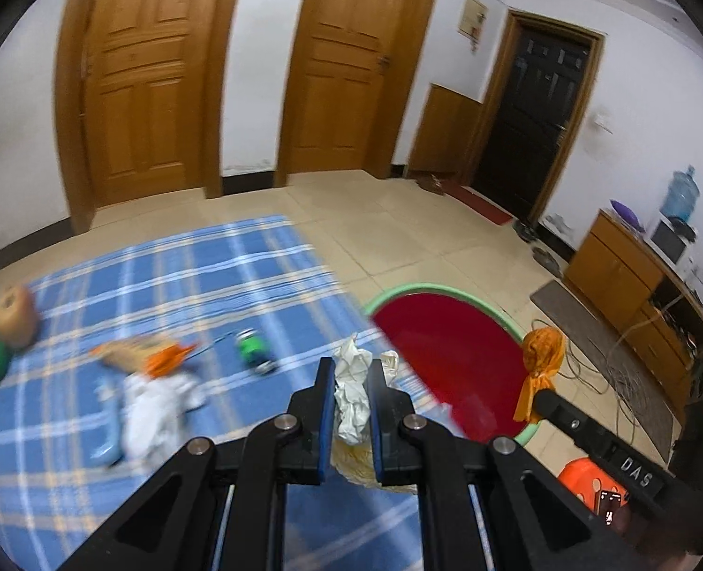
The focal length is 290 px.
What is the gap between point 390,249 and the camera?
4.792 feet

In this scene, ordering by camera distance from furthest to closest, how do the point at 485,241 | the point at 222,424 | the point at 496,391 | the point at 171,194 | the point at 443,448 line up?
the point at 485,241
the point at 171,194
the point at 496,391
the point at 222,424
the point at 443,448

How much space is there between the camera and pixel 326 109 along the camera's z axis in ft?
5.87

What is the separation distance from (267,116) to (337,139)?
72.3cm

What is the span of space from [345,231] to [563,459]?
4.796 ft

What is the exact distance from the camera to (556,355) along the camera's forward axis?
0.509 ft

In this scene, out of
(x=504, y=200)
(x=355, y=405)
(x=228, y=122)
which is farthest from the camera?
(x=504, y=200)

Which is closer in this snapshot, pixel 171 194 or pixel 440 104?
pixel 171 194

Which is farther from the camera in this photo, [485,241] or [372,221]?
[485,241]

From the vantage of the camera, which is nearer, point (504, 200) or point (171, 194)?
point (171, 194)

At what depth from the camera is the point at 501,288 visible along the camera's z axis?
4.585 feet

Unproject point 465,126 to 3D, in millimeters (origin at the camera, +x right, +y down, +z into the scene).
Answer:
(1051, -1483, 2243)

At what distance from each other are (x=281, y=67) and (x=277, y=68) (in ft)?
0.08

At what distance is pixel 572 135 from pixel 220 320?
8.607 feet

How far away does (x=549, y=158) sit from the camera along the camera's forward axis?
6.135 feet

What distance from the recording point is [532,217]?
2.13 meters

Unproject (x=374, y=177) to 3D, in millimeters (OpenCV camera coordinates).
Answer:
(181, -875, 2232)

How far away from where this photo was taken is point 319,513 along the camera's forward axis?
0.15m

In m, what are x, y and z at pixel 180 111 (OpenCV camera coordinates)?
(-1.007, -1.028, 1.249)

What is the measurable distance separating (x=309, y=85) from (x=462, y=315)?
1.88 metres

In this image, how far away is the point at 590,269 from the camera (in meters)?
1.37

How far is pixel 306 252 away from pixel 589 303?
1932 millimetres

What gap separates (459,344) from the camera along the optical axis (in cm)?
41.3
